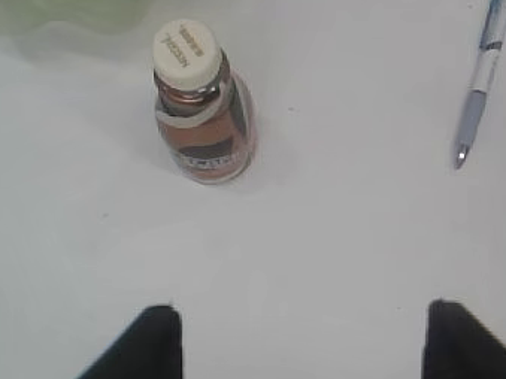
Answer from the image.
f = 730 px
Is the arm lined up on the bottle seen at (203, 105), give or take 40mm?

no

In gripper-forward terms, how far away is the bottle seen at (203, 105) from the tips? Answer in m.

approx. 0.253m

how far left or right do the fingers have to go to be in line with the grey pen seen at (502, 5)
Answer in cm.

right: 14.5cm

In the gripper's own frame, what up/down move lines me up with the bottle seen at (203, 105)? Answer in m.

down: 0.032m

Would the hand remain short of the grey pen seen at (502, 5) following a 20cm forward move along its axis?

yes

